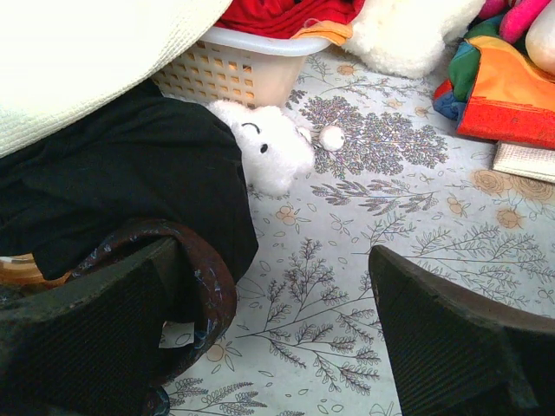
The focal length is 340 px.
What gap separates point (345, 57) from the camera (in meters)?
0.390

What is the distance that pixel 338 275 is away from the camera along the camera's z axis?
256 millimetres

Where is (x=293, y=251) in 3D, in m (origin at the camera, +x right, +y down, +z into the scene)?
(0.013, 0.030, 0.269)

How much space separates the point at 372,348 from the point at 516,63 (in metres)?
0.300

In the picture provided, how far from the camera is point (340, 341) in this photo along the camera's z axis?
23.1 centimetres

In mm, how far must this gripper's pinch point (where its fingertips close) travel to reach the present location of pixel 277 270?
116

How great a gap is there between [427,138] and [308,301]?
0.659 ft

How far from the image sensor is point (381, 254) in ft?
0.447

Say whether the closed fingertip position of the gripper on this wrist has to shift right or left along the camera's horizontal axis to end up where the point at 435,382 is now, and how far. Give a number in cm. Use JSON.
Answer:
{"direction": "right", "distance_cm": 4.3}

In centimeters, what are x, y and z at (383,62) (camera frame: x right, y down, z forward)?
(11.5, -16.4, 36.1)

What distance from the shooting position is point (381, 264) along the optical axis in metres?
0.136

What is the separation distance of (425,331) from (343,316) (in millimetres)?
151

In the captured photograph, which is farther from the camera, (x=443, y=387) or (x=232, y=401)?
(x=232, y=401)

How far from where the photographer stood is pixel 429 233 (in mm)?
277

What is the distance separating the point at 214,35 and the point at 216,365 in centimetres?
22.3

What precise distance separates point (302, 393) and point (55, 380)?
0.587 feet

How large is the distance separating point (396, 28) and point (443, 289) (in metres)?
0.336

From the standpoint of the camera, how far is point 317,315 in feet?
0.791

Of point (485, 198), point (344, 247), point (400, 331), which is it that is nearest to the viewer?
point (400, 331)

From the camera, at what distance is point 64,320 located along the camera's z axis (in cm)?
7.1

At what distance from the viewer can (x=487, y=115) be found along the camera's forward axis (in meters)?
0.304

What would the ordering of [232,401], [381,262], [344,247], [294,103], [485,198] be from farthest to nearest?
[294,103] → [485,198] → [344,247] → [232,401] → [381,262]

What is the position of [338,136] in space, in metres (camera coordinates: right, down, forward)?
(0.057, -0.072, 0.314)

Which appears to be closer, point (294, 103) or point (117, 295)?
point (117, 295)

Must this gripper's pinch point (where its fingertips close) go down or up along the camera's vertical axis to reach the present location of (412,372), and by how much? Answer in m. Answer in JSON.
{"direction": "down", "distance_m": 0.033}

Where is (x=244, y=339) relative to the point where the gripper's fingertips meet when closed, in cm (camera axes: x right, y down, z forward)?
(-2.1, 7.4, 8.8)

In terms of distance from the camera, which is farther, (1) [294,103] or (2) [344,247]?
(1) [294,103]
